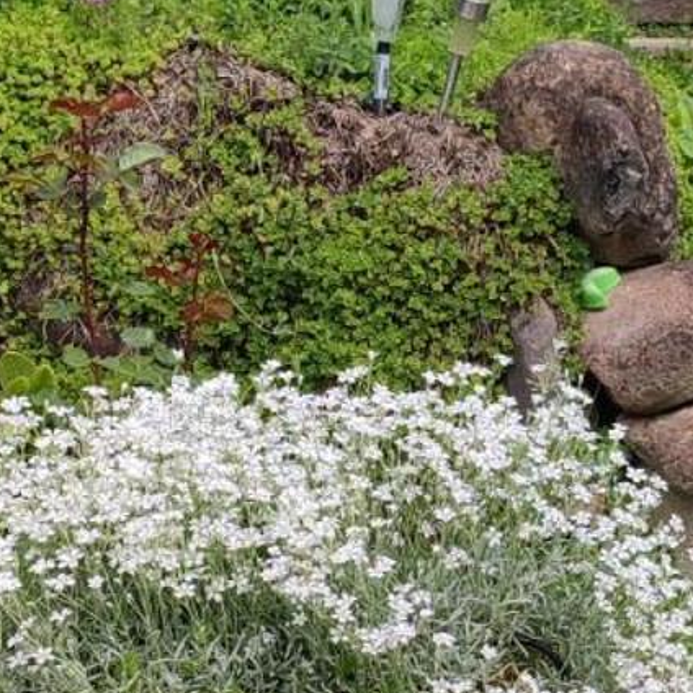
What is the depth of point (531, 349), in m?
4.543
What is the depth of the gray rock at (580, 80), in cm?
479.3
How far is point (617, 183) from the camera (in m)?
4.633
